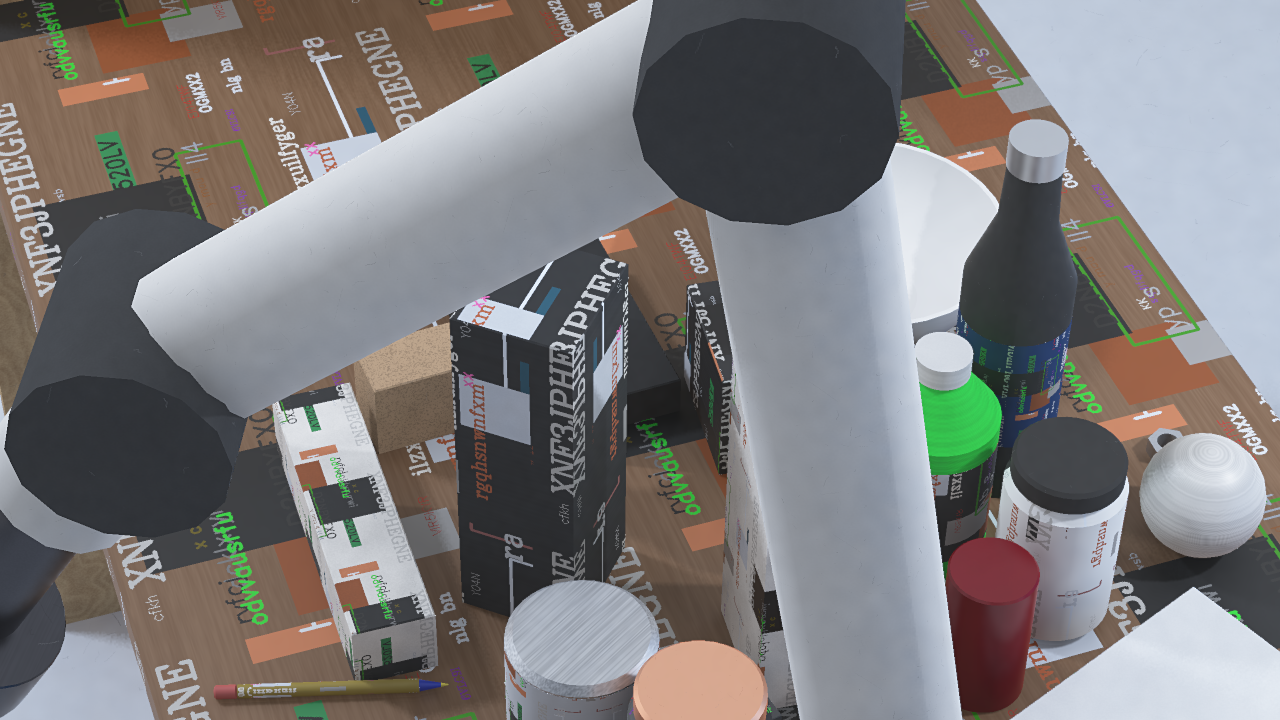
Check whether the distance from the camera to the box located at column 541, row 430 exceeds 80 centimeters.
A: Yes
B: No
A
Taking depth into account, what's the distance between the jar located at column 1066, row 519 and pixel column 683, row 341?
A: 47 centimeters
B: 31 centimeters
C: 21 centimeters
B
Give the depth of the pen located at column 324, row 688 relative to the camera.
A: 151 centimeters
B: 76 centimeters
A
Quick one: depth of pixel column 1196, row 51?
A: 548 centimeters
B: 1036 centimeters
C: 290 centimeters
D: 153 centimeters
C
